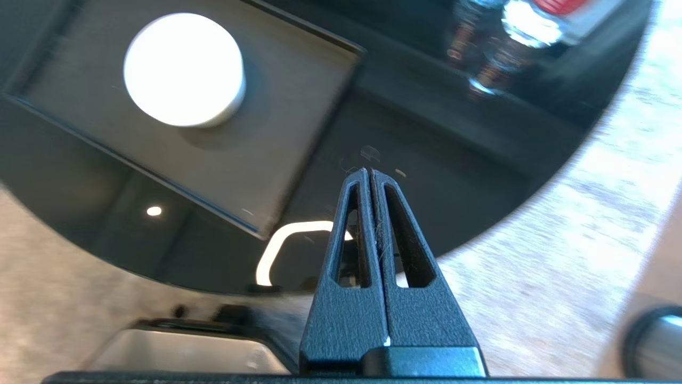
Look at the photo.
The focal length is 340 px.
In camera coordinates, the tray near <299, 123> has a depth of 0.400 m.
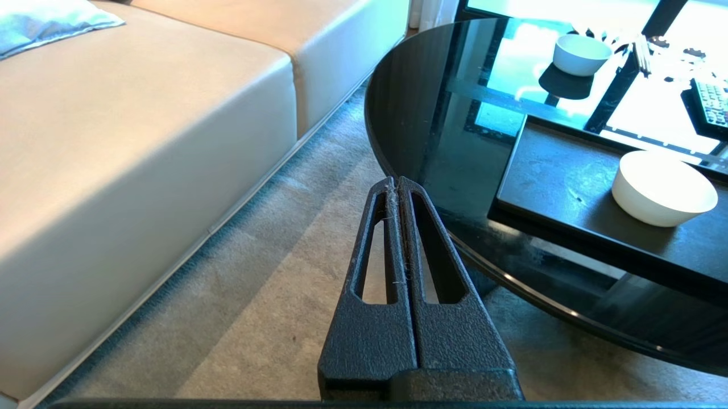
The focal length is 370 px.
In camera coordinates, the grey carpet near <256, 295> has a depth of 0.889 m.
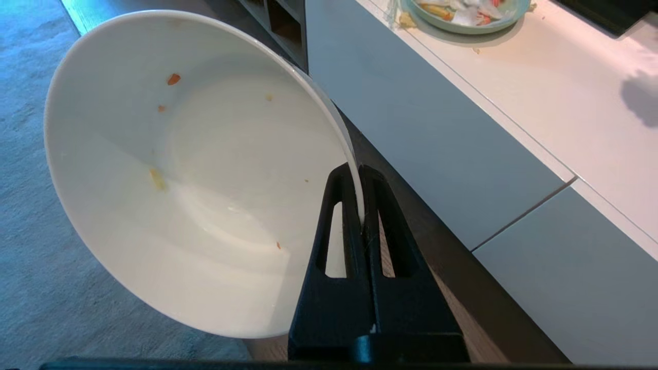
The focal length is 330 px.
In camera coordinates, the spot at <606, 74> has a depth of 0.481 m.
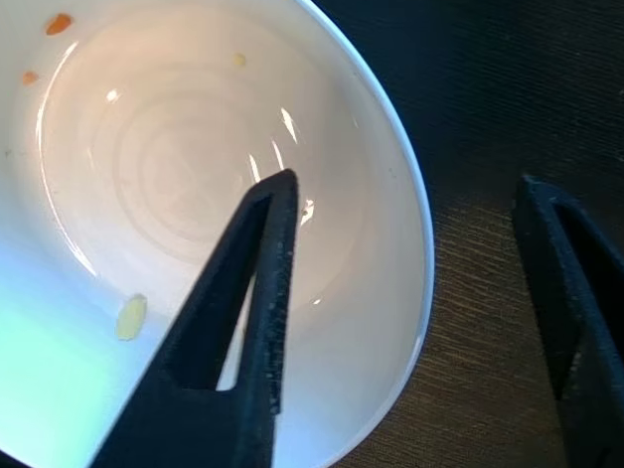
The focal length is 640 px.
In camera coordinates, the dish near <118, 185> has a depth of 0.154 m.
